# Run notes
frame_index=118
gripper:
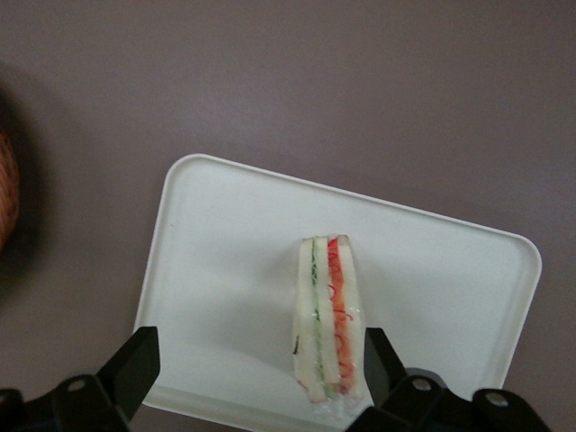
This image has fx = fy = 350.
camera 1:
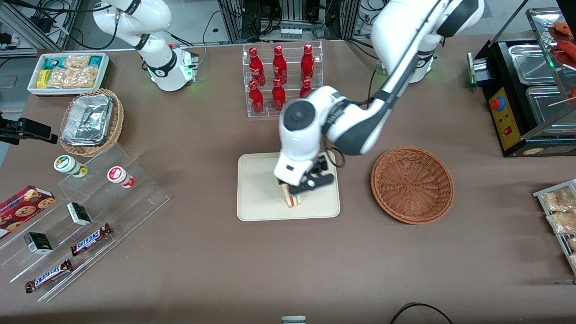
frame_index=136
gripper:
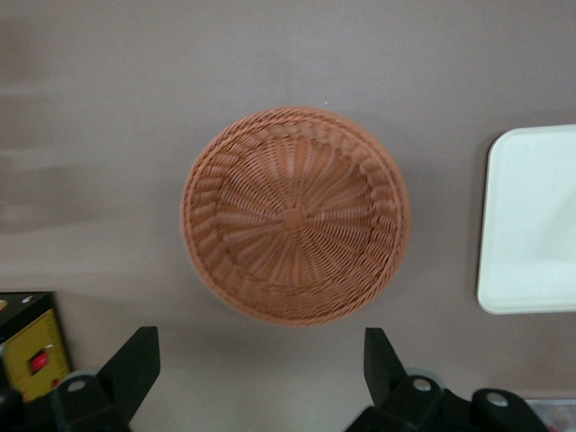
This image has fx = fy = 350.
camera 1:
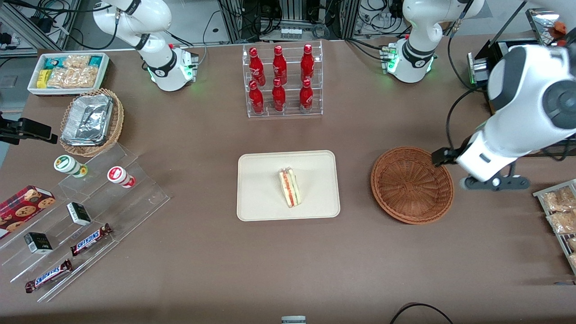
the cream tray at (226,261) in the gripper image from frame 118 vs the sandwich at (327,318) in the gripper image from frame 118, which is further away cream tray
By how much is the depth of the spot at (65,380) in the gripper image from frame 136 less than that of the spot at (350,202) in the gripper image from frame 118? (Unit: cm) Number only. 24.2
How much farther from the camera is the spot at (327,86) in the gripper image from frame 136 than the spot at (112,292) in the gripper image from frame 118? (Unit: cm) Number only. 8.7
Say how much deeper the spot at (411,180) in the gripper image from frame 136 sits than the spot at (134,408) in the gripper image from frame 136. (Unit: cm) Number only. 35.1
